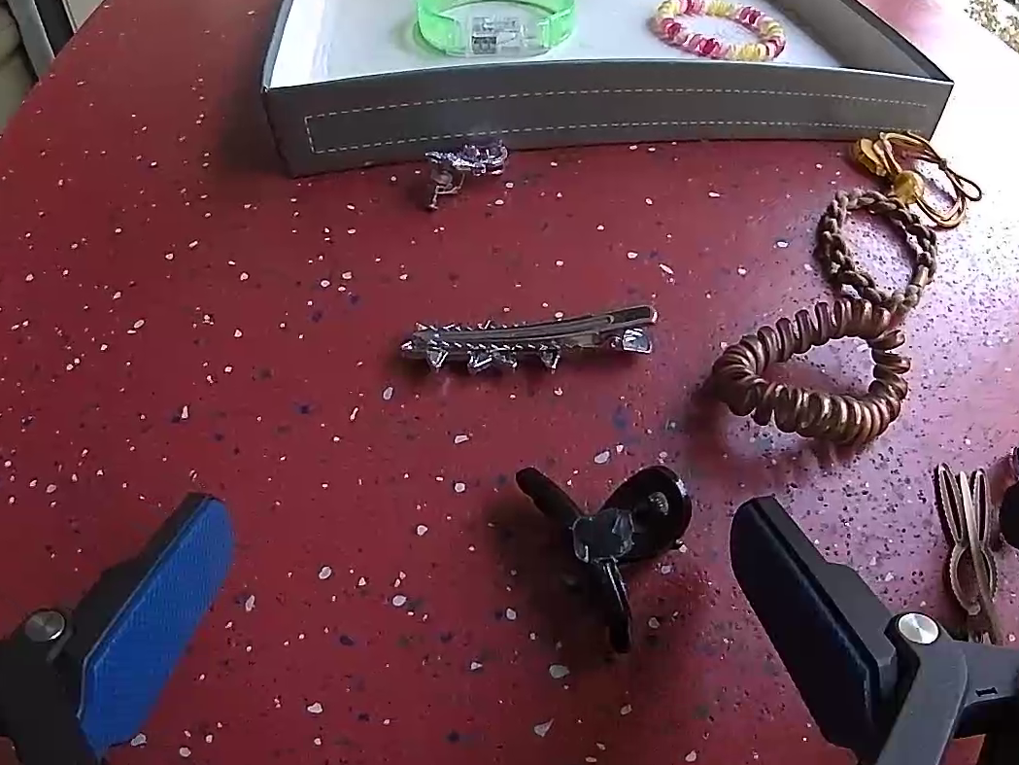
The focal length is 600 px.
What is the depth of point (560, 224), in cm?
18.4
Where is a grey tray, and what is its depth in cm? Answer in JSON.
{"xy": [353, 85], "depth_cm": 17.4}
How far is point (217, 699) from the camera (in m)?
0.102
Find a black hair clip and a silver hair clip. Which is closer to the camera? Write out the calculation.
Black hair clip: at (644, 519), depth ≈ 11.6 cm
Silver hair clip: at (482, 348), depth ≈ 15.0 cm
Comparison: 11.6 < 15.0
Closer: black hair clip
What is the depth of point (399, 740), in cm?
9.9
